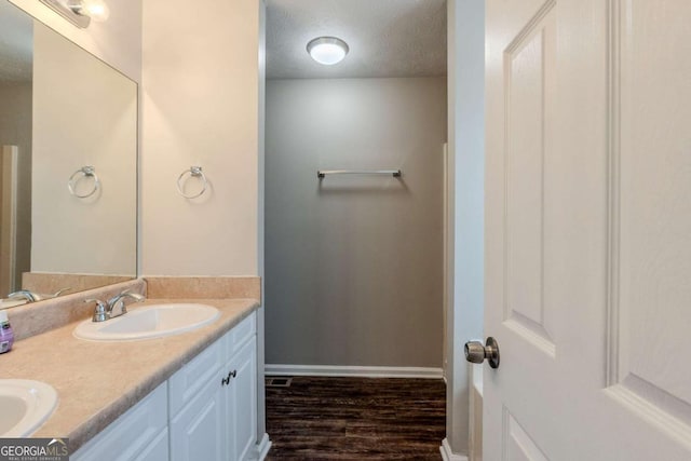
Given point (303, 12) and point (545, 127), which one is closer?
point (545, 127)

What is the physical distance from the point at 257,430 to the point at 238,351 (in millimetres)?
598

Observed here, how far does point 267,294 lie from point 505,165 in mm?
2368

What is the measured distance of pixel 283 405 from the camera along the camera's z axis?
2.26 meters

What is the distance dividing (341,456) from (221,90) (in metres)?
2.11

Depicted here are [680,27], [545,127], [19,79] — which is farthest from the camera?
[19,79]

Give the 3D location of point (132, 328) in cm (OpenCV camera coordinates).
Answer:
(-90, 41, 134)

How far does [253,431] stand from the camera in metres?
1.62

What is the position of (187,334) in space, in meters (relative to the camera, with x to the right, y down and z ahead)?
(-0.56, 0.37, 1.14)

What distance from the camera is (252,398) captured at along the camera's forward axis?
1609 millimetres

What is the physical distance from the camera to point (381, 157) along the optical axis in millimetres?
2680

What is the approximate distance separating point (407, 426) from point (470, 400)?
24.3 inches

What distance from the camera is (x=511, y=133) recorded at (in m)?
0.70

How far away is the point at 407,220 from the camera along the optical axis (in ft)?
8.72

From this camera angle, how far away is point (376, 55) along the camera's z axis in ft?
7.72

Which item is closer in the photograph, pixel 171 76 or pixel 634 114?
pixel 634 114

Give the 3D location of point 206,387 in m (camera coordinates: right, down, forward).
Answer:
(-0.51, 0.57, 1.17)

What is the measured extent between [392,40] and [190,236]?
1.81m

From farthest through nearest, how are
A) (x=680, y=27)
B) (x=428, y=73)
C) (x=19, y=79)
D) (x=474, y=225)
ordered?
1. (x=428, y=73)
2. (x=474, y=225)
3. (x=19, y=79)
4. (x=680, y=27)

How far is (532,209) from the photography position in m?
0.61

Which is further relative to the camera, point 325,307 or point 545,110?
point 325,307

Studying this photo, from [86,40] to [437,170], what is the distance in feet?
7.53

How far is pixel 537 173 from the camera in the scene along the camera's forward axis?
59 centimetres
